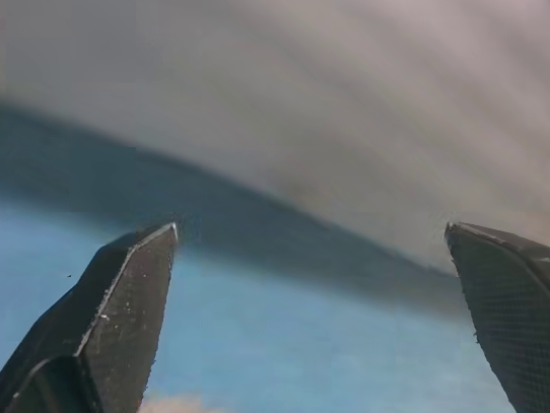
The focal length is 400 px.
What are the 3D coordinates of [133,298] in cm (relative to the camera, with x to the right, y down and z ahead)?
(-2.7, 1.8, 7.6)

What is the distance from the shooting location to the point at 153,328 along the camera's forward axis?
8.6cm

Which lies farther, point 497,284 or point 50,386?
point 497,284

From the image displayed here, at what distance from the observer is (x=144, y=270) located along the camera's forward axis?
0.273 feet

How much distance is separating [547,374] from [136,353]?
0.073m

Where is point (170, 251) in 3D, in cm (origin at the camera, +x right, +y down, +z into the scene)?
(-2.6, 1.1, 10.1)

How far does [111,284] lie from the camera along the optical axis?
6.9 centimetres

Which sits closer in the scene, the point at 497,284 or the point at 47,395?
the point at 47,395

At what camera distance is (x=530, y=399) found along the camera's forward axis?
0.073m

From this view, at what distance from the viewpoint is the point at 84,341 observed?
0.060m

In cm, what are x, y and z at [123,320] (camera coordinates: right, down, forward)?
(-2.7, 2.1, 7.1)

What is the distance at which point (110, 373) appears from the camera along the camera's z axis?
0.066 meters

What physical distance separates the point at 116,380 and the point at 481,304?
7.8 centimetres

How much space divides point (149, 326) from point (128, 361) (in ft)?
0.039

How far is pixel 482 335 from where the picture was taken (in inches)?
3.58

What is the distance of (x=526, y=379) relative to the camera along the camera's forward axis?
0.074 metres

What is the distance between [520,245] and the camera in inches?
3.14

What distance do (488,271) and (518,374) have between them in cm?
2.1

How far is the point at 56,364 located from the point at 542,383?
0.080 m
